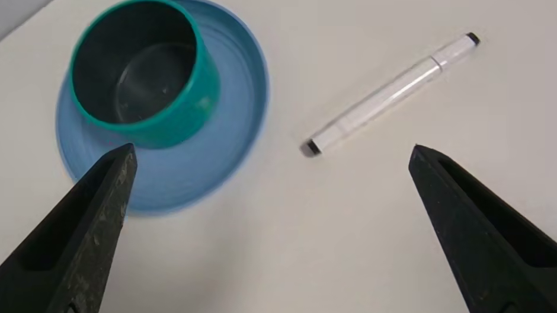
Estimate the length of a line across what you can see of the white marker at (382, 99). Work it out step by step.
Actual size: about 16.2 cm
Endpoints: (303, 152), (477, 36)
Size in the image = sqrt((477 - 303)^2 + (152 - 36)^2) = 209 px
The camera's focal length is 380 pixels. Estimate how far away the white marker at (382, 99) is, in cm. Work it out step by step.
Depth = focal length * actual size / size in the image = 380 * 16.2 / 209 = 29.5 cm
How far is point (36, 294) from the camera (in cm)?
6.8
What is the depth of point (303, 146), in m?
0.319
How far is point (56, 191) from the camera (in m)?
0.373
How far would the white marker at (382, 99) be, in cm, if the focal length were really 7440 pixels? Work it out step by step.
Depth = focal length * actual size / size in the image = 7440 * 16.2 / 209 = 576.7 cm
